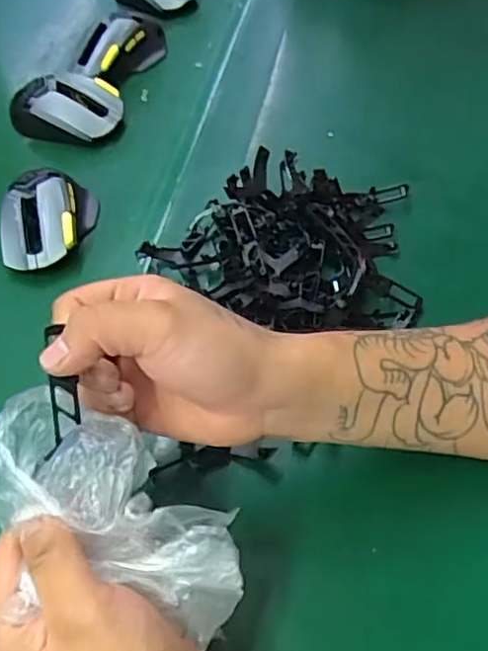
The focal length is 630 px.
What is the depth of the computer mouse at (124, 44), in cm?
64.7
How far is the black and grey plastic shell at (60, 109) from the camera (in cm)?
59.5
